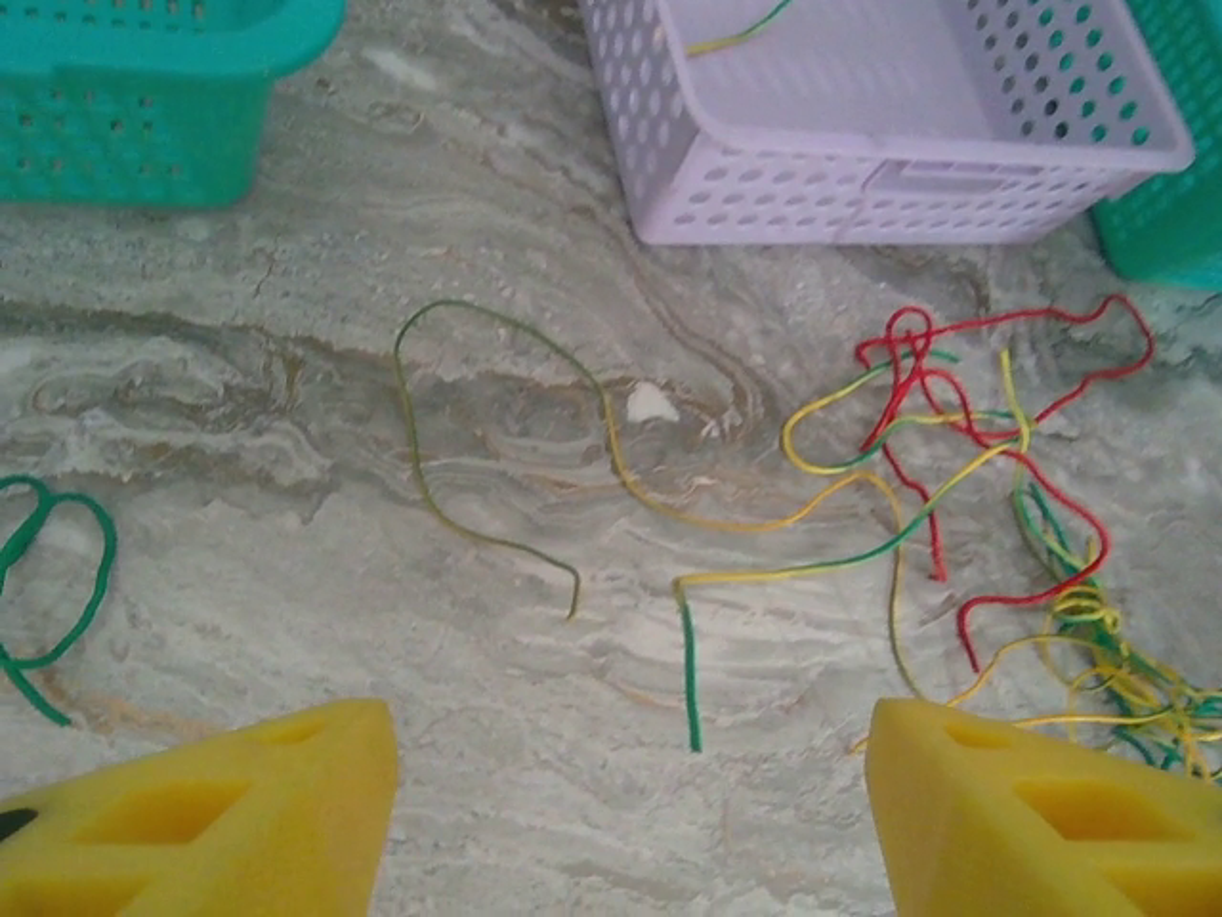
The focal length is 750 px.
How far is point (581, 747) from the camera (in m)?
0.250
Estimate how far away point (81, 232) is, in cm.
25.4
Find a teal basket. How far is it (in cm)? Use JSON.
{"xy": [96, 123], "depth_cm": 20.4}
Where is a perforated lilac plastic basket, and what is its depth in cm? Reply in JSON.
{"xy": [902, 86], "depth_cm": 40.9}
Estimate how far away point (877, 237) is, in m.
0.356
